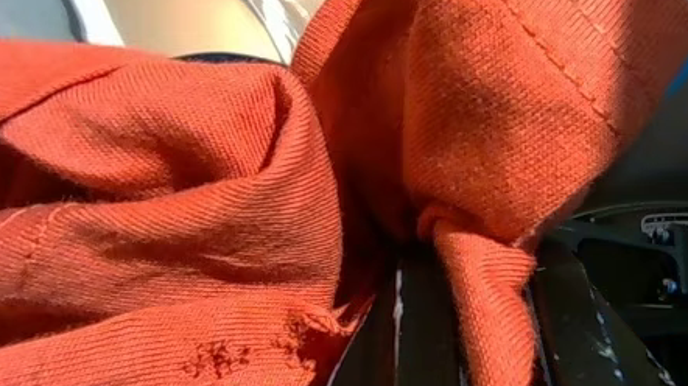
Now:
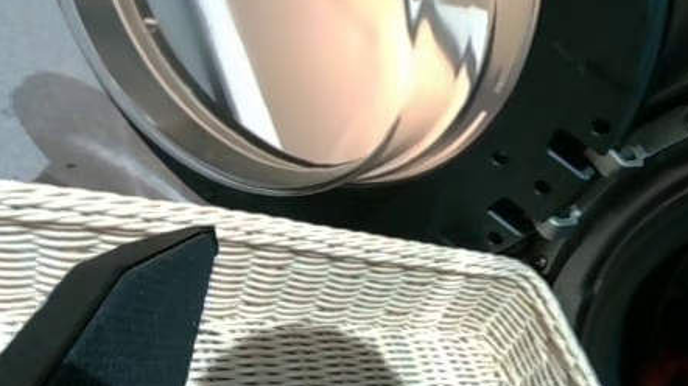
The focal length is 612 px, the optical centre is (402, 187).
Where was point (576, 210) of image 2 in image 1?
hidden
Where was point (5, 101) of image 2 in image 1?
out of view
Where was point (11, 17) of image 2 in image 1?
out of view
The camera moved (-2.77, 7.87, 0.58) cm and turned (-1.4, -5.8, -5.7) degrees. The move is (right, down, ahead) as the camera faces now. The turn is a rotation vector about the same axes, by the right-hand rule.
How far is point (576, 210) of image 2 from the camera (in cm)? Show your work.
In image 1: hidden, so can't triangulate
Depth ≈ 38.6 cm
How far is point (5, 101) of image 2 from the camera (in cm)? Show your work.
In image 1: out of view, so can't triangulate
Depth ≈ 68.5 cm
